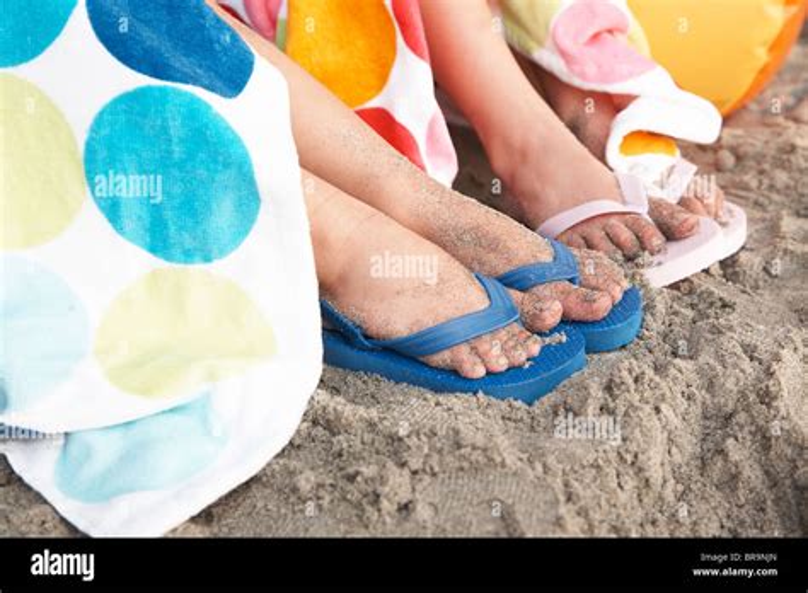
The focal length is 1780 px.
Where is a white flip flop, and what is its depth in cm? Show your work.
Location: (674, 251)
Edges: (549, 218), (738, 249)
Size in pixels = √((738 - 549)² + (249 - 218)²) = 192 px
Physical size ≈ 13.4 cm
Depth = focal length · physical size / size in pixels = 1780 · 13.4 / 192 = 124.2 cm
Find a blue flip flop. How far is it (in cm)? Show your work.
Location: (447, 336)
Edges: (324, 343), (583, 360)
Size in pixels = √((583 - 324)² + (360 - 343)²) = 260 px
Physical size ≈ 16.2 cm
Depth = focal length · physical size / size in pixels = 1780 · 16.2 / 260 = 110.9 cm
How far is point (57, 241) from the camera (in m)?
1.077
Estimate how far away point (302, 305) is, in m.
1.085
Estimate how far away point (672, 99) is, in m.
1.352
